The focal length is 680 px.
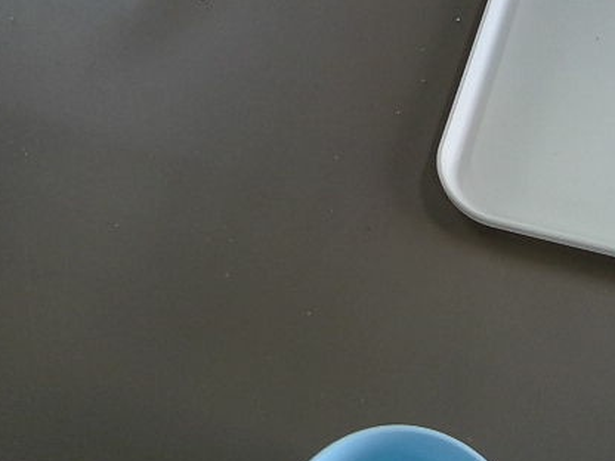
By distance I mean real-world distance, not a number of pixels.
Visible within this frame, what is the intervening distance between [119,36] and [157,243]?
144 millimetres

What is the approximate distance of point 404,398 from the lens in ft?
0.96

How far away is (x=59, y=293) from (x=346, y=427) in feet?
0.50

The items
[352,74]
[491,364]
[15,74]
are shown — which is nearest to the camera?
[491,364]

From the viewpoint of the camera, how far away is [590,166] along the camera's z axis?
324 millimetres

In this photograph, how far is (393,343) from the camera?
30.3 centimetres

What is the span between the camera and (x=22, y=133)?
0.39 metres

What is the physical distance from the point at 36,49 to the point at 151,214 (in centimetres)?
14.6

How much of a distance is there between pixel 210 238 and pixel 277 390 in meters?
0.08

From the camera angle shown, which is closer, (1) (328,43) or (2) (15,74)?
(1) (328,43)

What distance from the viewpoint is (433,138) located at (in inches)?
13.64

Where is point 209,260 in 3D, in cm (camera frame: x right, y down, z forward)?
(-4.7, 1.4, 33.7)

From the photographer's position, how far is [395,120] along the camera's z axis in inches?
13.99

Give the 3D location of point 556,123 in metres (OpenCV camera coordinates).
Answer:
(0.127, -0.055, 0.338)

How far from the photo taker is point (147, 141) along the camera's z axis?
37.5cm

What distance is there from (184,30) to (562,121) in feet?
0.73

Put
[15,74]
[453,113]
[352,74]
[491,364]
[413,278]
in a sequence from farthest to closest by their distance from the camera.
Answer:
[15,74] → [352,74] → [453,113] → [413,278] → [491,364]

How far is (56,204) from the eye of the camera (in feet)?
1.20

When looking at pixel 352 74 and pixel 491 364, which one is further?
pixel 352 74

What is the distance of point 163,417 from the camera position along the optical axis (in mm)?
307

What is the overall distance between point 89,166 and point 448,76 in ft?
0.65

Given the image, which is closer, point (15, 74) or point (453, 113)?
point (453, 113)

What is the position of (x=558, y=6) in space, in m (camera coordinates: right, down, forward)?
(0.141, -0.127, 0.370)
